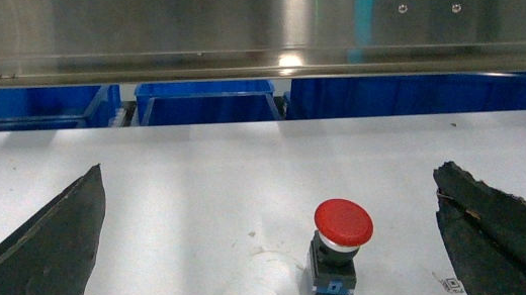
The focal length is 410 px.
Question: To push the red button at (344, 221) off the nearer of the photo's left and right edges, which side of it do I poke, left or right?
Answer: left

Question: To move the red button at (344, 221) away from the middle of the image, do I slide it left or right?
Answer: right

